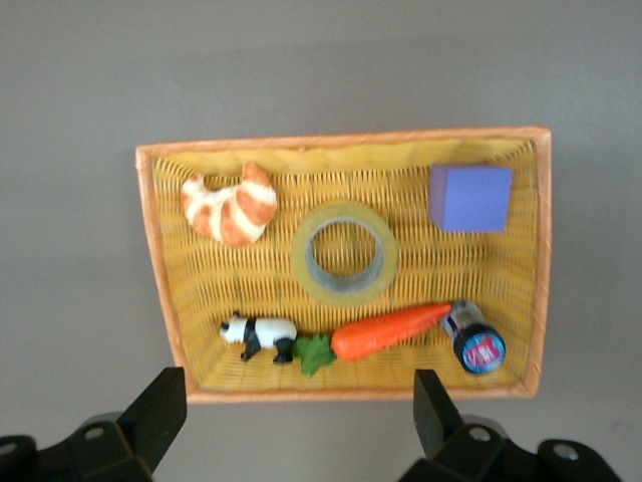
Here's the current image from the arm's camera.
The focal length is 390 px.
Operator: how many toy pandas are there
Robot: Just one
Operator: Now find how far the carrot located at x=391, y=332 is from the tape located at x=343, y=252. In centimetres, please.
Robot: 11 cm
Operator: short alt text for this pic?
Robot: Assorted small items in a wicker basket
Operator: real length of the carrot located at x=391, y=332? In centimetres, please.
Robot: 14 cm
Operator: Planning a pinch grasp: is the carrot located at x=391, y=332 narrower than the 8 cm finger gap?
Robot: yep
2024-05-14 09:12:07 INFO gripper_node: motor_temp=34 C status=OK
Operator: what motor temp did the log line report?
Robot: The motor temp was logged as 34 C.
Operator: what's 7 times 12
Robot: It's 84
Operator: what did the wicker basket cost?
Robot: Can't tell the price of the basket from a photo.
